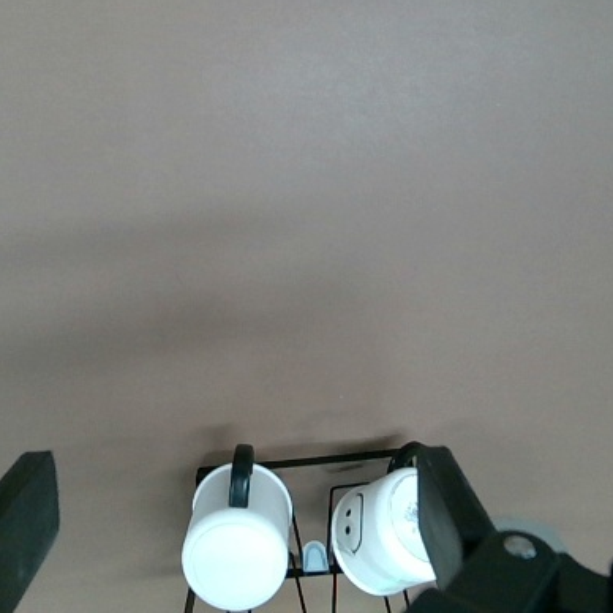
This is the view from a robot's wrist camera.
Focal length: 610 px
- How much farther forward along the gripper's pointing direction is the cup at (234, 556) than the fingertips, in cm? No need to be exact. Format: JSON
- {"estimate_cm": 30}
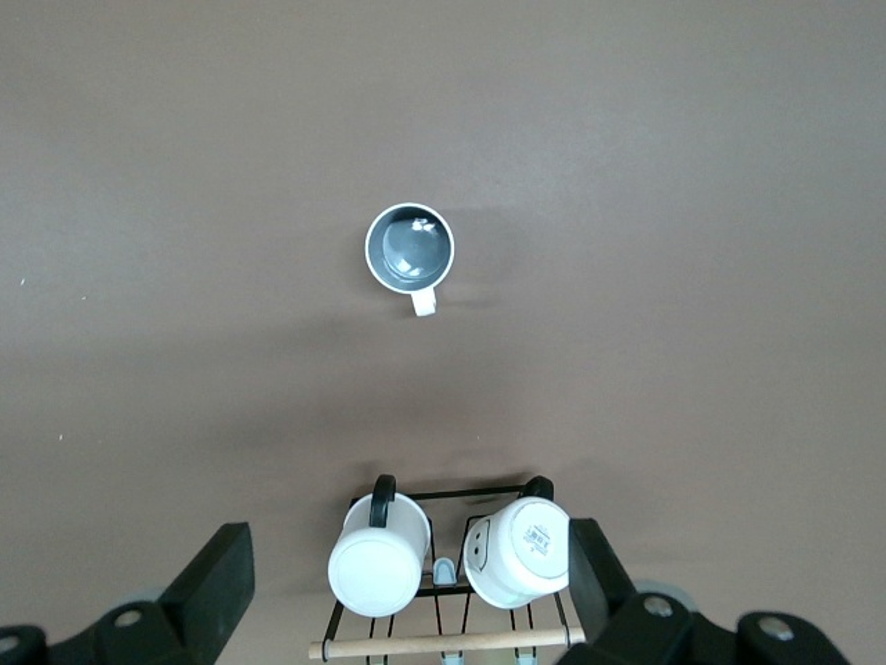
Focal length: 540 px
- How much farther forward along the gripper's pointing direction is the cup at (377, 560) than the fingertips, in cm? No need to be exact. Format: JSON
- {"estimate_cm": 30}
